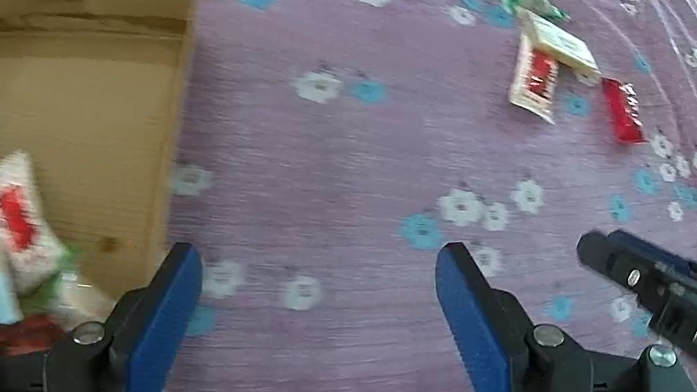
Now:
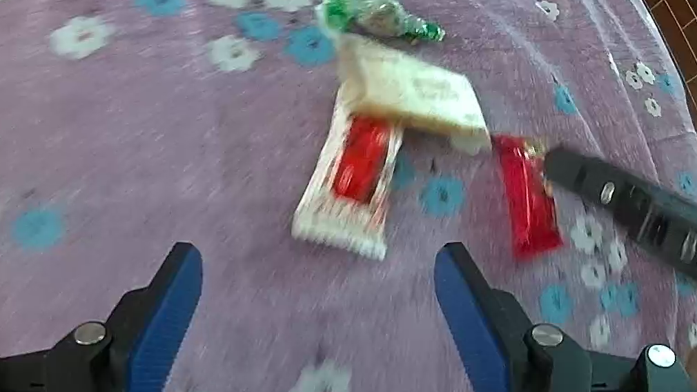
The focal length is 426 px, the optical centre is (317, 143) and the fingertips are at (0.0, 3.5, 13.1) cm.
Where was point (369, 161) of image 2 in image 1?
[542, 73]
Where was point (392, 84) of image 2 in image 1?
[550, 36]
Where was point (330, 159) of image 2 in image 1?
[522, 71]
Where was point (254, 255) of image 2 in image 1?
[490, 116]
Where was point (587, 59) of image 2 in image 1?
[657, 43]
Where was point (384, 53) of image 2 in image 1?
[543, 21]
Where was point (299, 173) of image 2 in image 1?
[506, 79]
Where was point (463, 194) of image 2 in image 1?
[587, 107]
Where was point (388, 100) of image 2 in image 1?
[549, 43]
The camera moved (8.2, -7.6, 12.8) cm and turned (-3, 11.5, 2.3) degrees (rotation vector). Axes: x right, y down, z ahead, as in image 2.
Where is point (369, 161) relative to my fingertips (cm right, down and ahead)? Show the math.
In image 1: (542, 73)
Lens distortion: too large to triangulate
Depth ≈ 16.2 cm
Right of the camera = (x − centre x) × depth ÷ focal length = (369 − 317) × 16.2 ÷ 426 = 2.0 cm
Down from the camera = (y − centre y) × depth ÷ focal length = (161 − 143) × 16.2 ÷ 426 = 0.7 cm
Offset = (right, down, depth) − fingertips = (2.0, 0.7, 16.2) − (0.0, 3.5, 13.1) = (2.0, -2.8, 3.1) cm
If I closed now, would that point be between the fingertips? no
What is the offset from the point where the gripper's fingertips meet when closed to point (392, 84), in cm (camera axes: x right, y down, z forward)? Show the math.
In image 1: (550, 36)
Lens distortion: too large to triangulate
Depth ≈ 17.3 cm
Right of the camera = (x − centre x) × depth ÷ focal length = (392 − 317) × 17.3 ÷ 426 = 3.0 cm
Down from the camera = (y − centre y) × depth ÷ focal length = (84 − 143) × 17.3 ÷ 426 = -2.4 cm
Offset = (right, down, depth) − fingertips = (3.0, -2.4, 17.3) − (0.0, 3.5, 13.1) = (3.0, -5.9, 4.2) cm
If I closed now, would that point be between the fingertips? no
